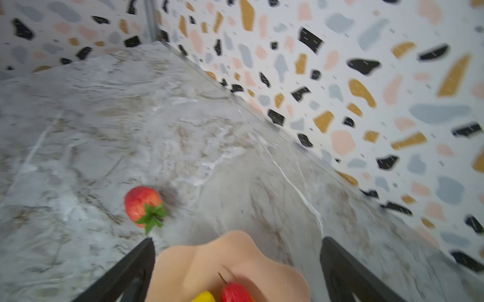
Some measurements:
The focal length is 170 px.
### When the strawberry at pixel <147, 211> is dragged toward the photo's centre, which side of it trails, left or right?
left

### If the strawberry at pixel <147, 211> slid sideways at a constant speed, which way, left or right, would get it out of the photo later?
right

